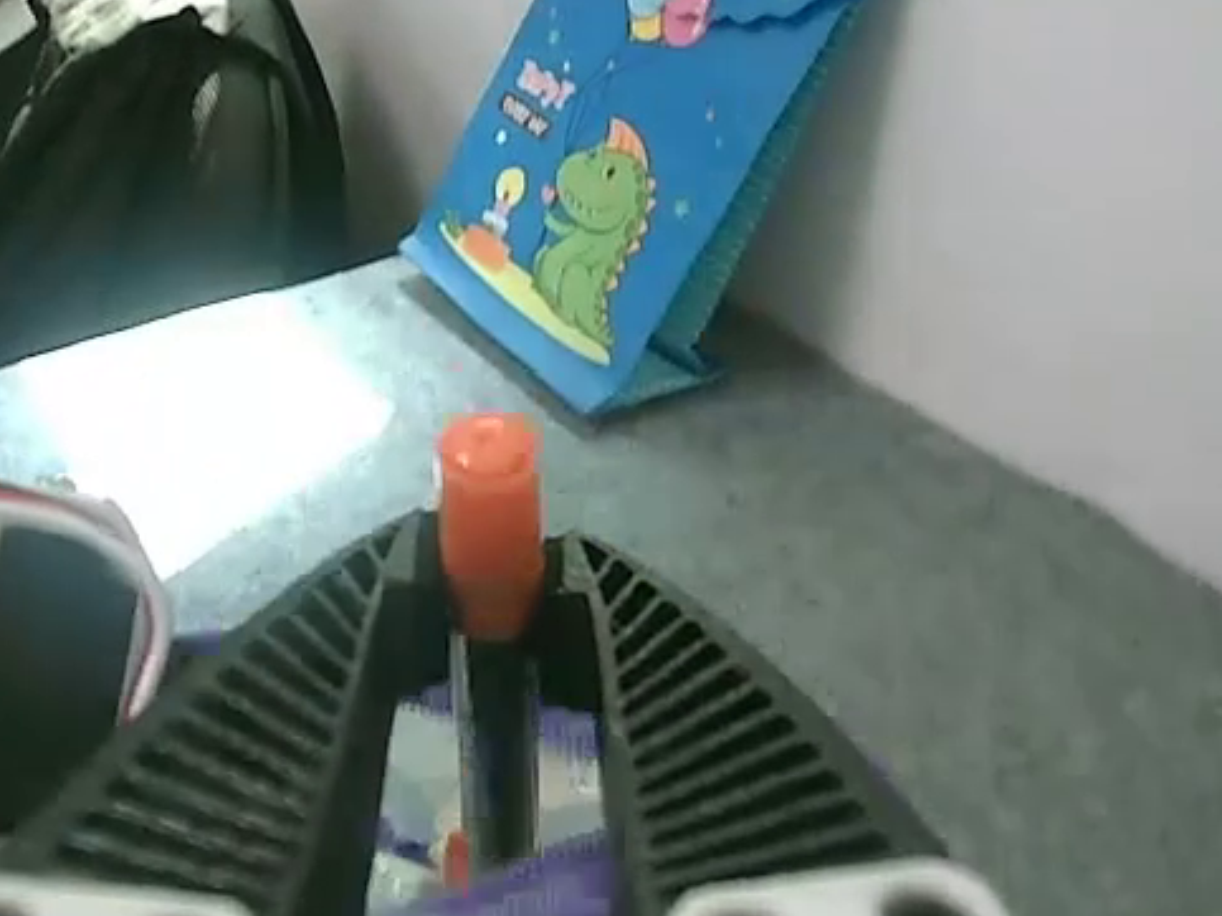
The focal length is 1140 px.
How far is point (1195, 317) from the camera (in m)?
0.435
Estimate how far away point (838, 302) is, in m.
0.578
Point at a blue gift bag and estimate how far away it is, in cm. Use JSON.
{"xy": [659, 127], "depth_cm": 54.6}
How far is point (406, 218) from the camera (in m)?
0.922
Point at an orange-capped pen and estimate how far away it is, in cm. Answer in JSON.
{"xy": [487, 530], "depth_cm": 11.9}
